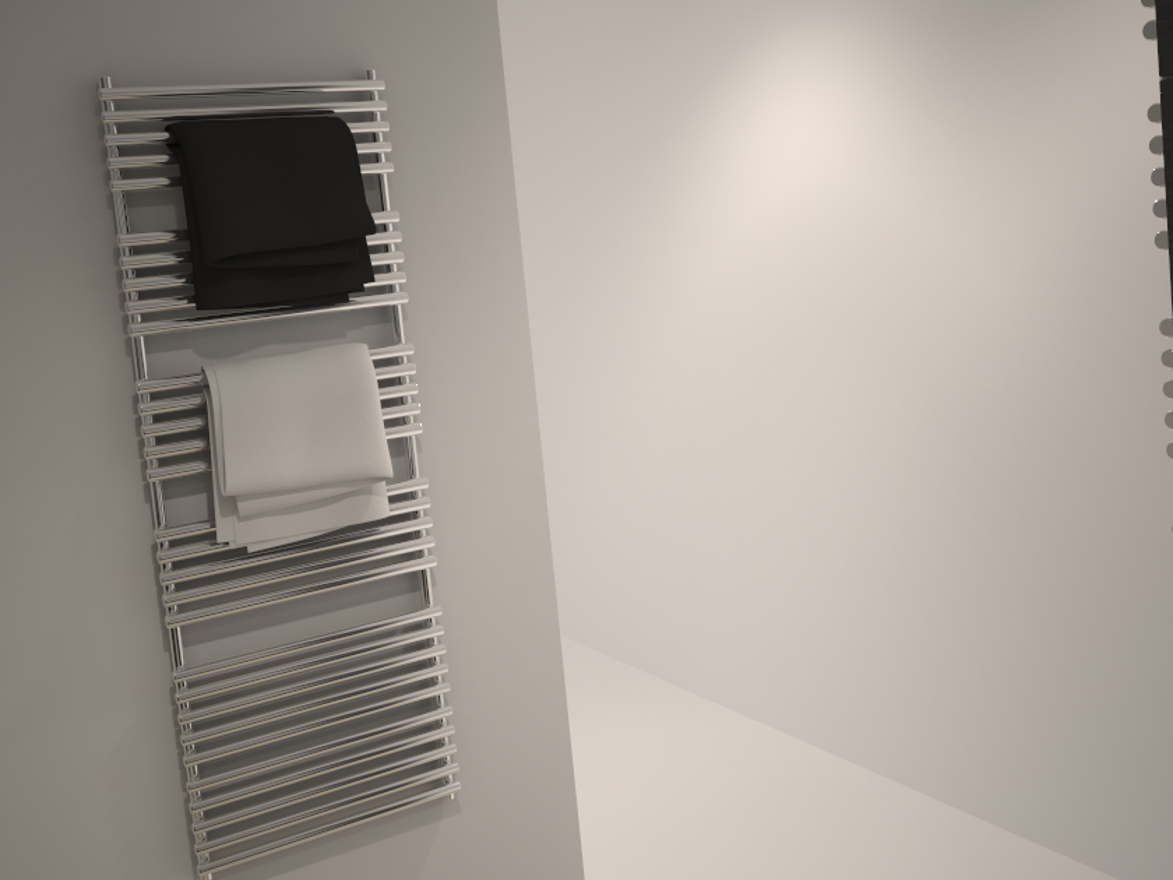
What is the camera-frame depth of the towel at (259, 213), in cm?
197.7
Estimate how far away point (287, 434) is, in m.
1.97
